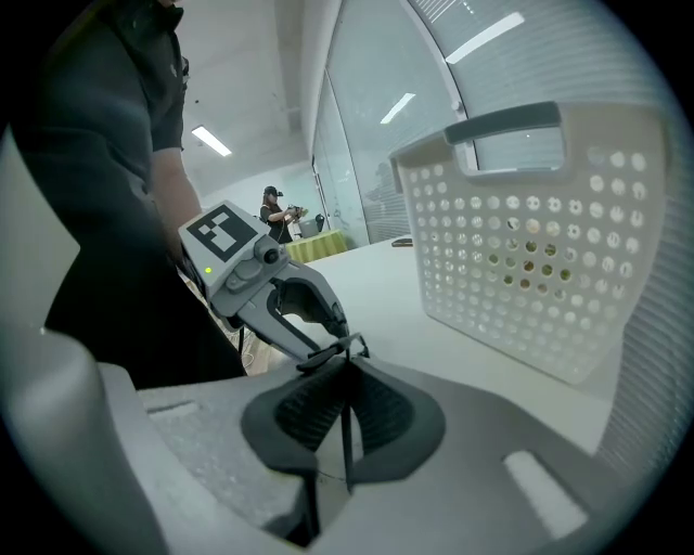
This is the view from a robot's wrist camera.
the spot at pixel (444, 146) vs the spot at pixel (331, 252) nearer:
spot at pixel (444, 146)
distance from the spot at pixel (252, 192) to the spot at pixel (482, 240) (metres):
4.48
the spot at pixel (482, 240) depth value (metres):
0.12
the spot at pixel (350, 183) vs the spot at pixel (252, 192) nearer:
spot at pixel (350, 183)
